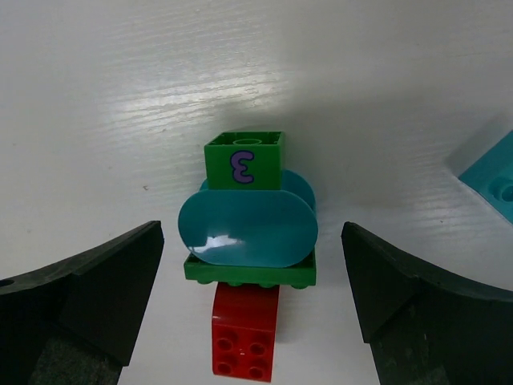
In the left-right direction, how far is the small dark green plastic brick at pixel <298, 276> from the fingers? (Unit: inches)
0.9 inches right
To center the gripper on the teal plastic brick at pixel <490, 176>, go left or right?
Right
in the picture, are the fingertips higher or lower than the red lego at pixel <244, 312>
Higher
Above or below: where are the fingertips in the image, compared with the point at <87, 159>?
Below
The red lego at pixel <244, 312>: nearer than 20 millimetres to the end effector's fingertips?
No
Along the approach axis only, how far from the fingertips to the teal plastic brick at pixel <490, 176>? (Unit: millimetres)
11 millimetres
